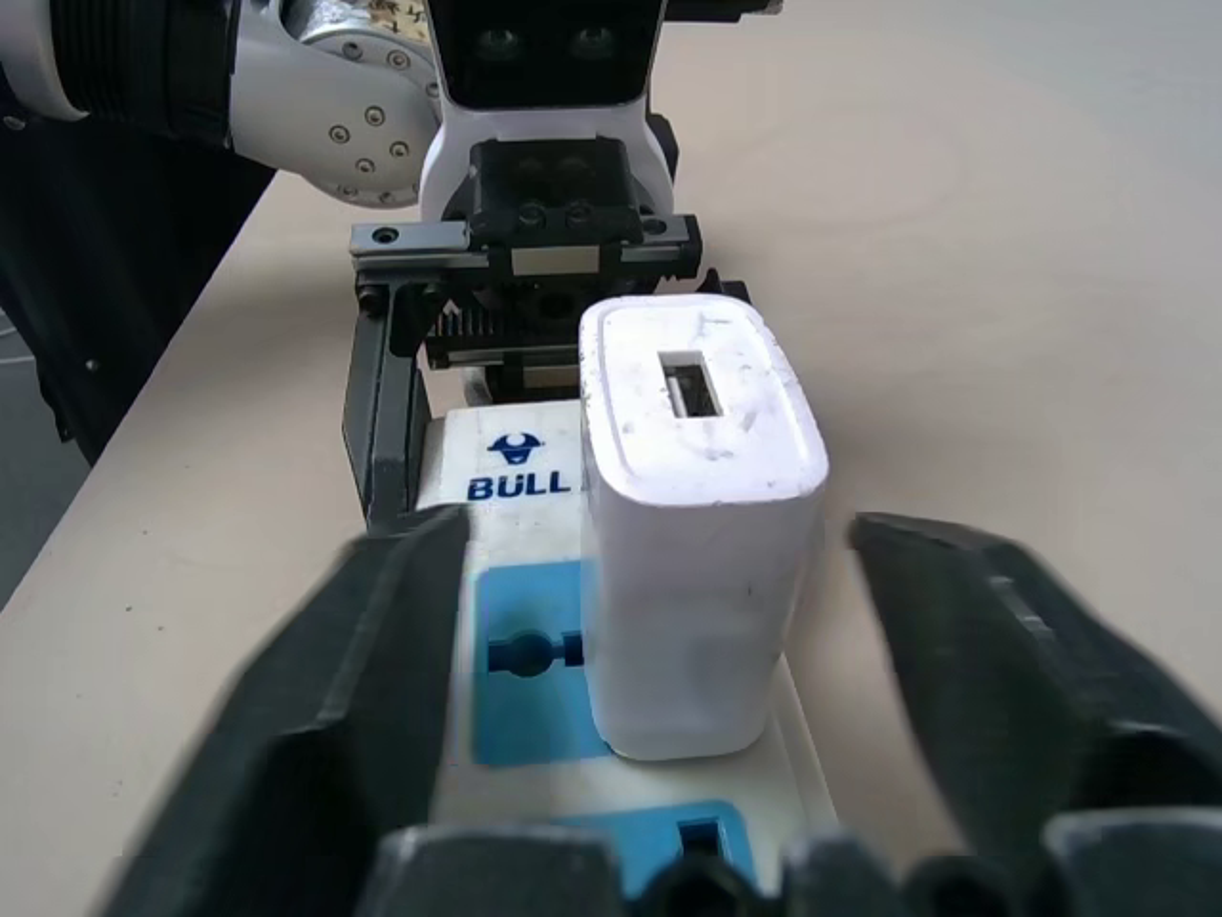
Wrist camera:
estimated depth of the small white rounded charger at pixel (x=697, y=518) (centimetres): 9
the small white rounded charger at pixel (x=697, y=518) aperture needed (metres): 0.03
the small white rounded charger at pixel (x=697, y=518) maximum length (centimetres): 7
